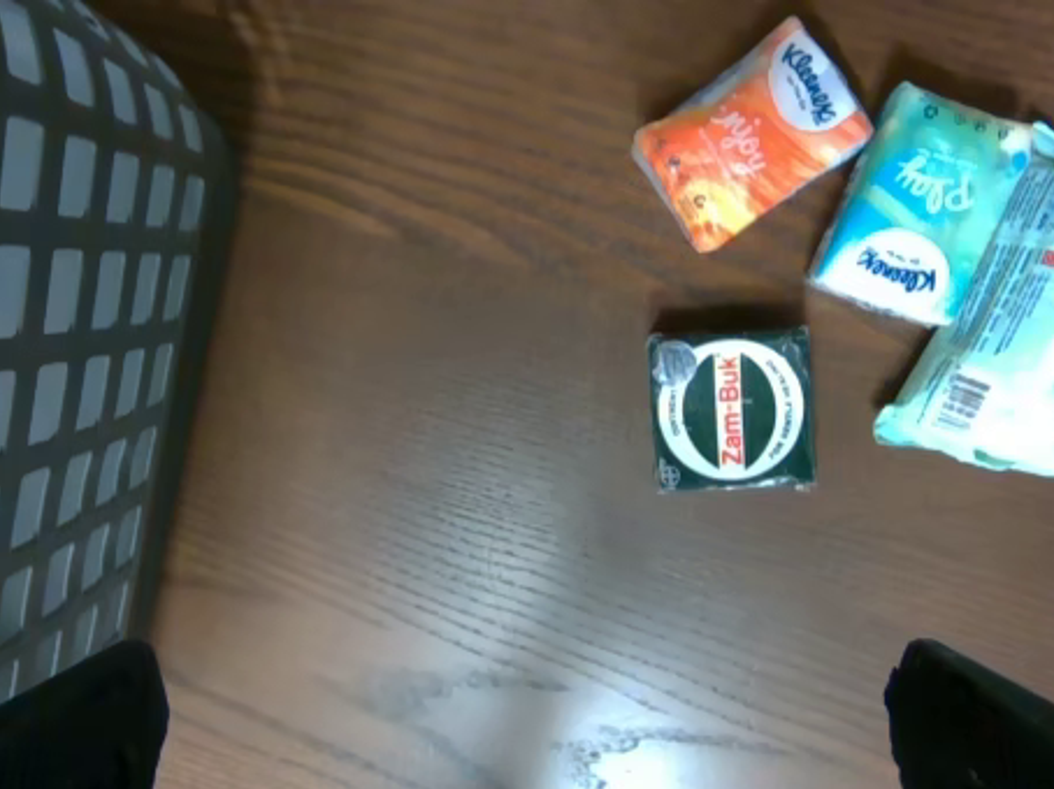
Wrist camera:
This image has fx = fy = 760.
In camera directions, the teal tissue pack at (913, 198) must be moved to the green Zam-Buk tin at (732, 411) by 2 inches left, 3 inches down and 1 inch forward.
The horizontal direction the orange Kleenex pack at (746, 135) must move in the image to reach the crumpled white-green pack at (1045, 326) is right.
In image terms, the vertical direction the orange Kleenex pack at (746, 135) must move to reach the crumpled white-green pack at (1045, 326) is down.
